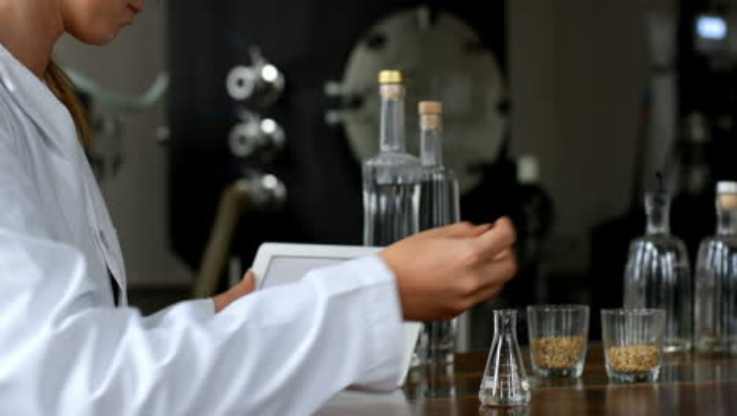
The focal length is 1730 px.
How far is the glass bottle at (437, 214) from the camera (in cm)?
200.6
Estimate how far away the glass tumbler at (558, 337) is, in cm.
187.7
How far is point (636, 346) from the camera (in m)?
1.85
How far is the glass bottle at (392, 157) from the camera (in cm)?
199.7
